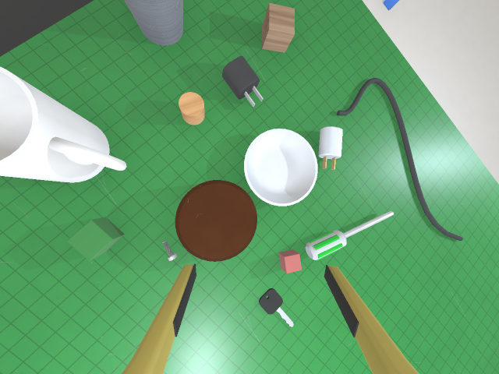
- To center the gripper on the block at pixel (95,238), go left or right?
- Left, as far as I can tell.
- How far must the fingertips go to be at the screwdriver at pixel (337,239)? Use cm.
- Approximately 15.7 cm.
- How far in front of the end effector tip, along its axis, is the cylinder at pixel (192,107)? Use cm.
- About 12.8 cm, forward only.
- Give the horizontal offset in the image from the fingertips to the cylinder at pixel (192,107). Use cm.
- Something like 6.7 cm to the left.
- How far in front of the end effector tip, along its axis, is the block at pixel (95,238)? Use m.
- 0.062 m ahead.
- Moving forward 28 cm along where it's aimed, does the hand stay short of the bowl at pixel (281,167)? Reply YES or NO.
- NO
